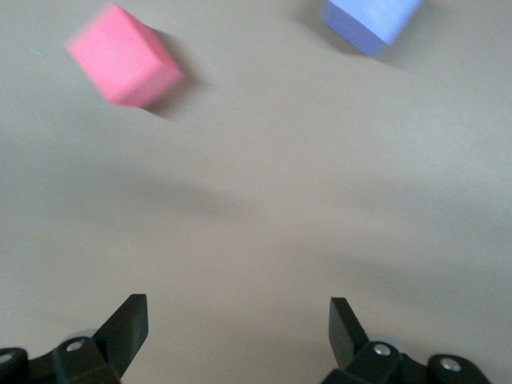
- The gripper tips — how far from the pink block @ (118, 51) in millimeters? Digits only.
= 240
- The blue block @ (370, 24) - up or down from the tool axis in the wrist image?
= up
- Going 180 mm along the direction the fingers point: short of the blue block @ (370, 24) still?
= no
- Is the blue block @ (370, 24) left or right of the gripper, and by how much in millimeters? Digits only. Use signs: + is right.
= 98
